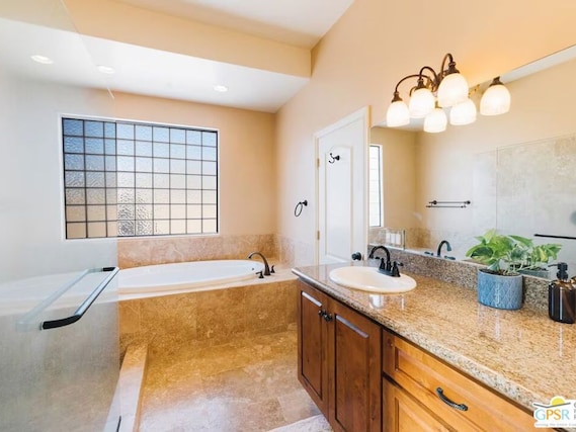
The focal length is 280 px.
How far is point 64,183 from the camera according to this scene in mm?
1379

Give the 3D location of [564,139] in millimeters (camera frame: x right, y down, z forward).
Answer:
(1078, -299, 1030)

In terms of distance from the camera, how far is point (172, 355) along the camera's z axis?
247 centimetres

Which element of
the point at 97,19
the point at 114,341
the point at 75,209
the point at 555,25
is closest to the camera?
the point at 555,25

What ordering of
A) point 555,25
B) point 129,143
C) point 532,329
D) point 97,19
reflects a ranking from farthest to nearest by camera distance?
point 129,143 > point 97,19 > point 555,25 > point 532,329

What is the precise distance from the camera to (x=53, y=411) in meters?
1.12

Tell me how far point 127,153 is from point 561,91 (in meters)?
4.11

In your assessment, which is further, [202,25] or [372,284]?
[202,25]

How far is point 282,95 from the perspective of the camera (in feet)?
11.3

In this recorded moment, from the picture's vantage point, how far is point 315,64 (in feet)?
9.40

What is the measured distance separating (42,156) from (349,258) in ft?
6.62

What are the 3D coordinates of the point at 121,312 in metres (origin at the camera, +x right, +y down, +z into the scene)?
(-1.36, 0.79, 2.37)

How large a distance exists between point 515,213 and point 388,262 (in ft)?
2.14

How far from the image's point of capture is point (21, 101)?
3.54ft

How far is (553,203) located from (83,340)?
2168 millimetres

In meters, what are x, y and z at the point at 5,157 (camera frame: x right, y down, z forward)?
(-0.95, -0.20, 0.99)

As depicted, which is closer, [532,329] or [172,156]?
[532,329]

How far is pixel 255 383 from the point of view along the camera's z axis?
80.5 inches

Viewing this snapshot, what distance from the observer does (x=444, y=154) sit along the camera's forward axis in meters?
1.54

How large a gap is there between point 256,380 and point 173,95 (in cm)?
326

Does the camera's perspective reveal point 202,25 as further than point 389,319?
Yes

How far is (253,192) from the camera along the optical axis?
4097 millimetres

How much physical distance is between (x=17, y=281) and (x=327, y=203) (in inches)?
86.0
